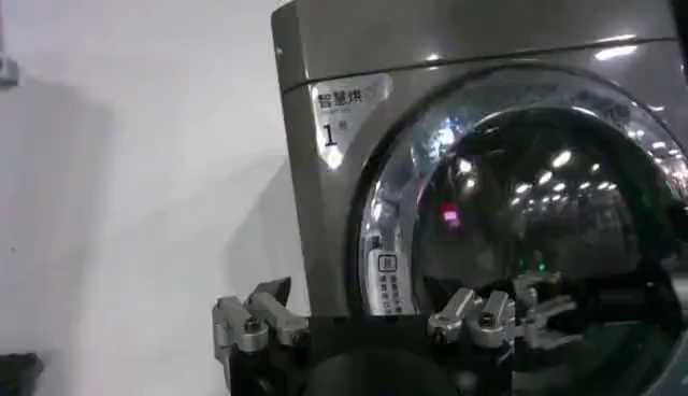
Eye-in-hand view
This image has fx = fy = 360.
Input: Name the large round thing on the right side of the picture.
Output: the machine's glass door
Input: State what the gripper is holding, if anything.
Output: The gripper does not appear to be holding anything.
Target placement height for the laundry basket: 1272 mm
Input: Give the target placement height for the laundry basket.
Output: 1272 mm
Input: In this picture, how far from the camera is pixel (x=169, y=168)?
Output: approx. 1199 mm
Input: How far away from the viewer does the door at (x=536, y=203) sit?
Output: approx. 579 mm
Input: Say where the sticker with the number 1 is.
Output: It is on the front of the grey machine, to the upper left of the round door.
